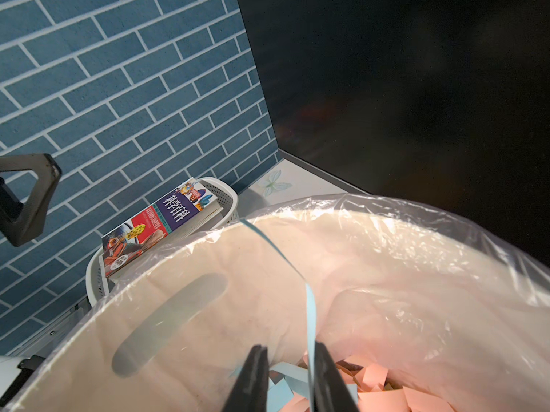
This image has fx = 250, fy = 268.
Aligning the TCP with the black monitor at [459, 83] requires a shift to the right.
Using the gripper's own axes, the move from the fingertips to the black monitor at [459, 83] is 11.9 cm right, 8.7 cm up and 12.3 cm forward.
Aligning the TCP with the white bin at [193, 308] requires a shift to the left.
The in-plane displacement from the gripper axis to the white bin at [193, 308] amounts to 6.8 cm left and 5.7 cm down.
